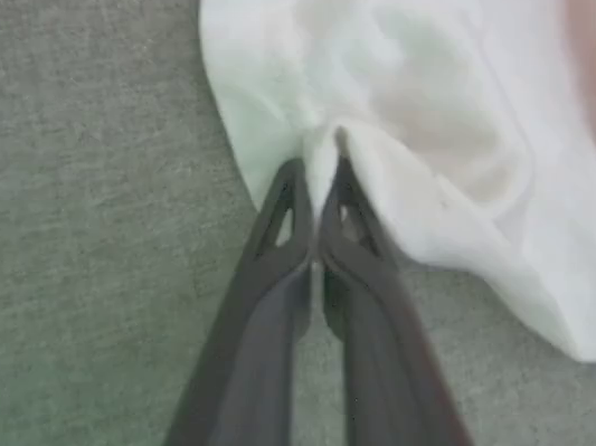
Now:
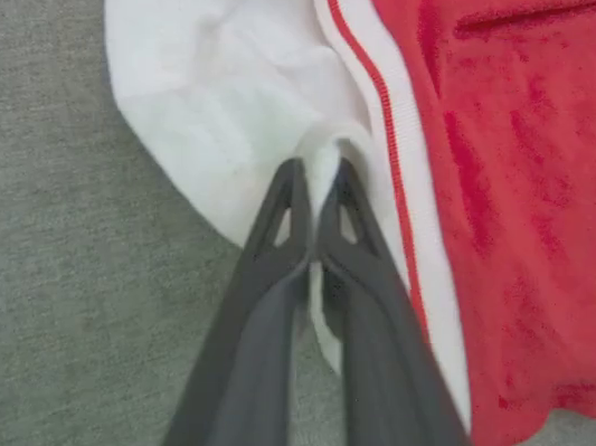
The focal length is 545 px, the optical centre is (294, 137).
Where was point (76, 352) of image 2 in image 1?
hidden
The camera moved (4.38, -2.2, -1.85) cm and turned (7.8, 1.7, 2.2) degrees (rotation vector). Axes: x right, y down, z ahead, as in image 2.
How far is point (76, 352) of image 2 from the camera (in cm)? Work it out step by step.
In image 1: hidden, so can't triangulate
Depth by eye ≈ 12.5 cm
